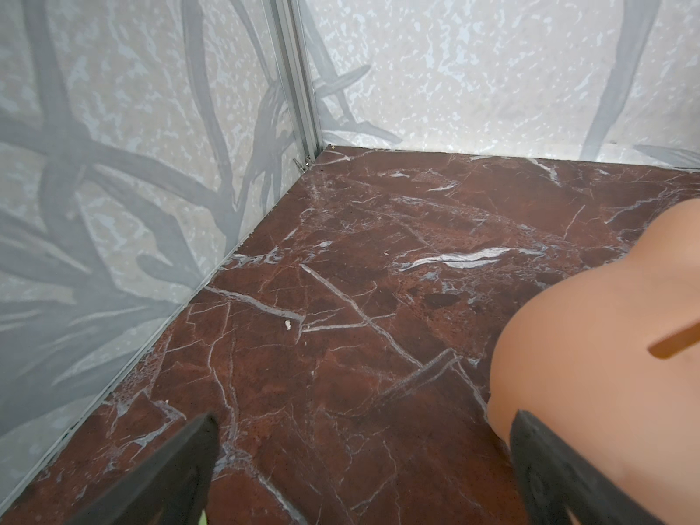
Question: Could you check if point (373, 124) is closer to the camera than 220mm? Reply YES or NO.
Answer: NO

Question: For this photo, is point (529, 432) or point (340, 239) closer to the camera?
Answer: That's point (529, 432).

Question: 400mm — is point (397, 395) closer than that to the camera? Reply YES or NO.
Answer: YES

Question: What's the camera's distance to point (489, 488)?
Answer: 147mm or so.

Question: From the camera, how far is point (322, 208)?
Answer: Point (322, 208) sits about 339mm away.

Question: Depth reading at point (460, 100)?
Answer: Maybe 379mm.

Question: distance from point (489, 488) to point (340, 239)?
Answer: Somewhere around 214mm.

